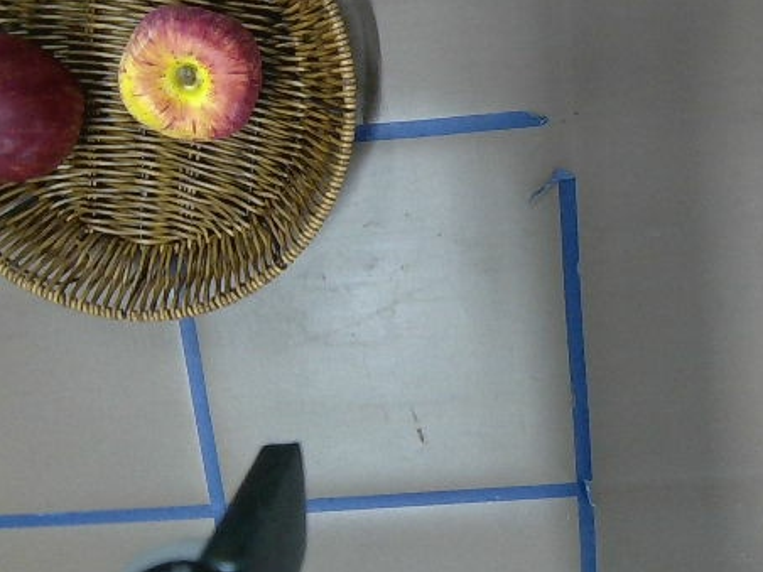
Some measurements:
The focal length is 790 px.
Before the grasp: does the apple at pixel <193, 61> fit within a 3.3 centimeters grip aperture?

no

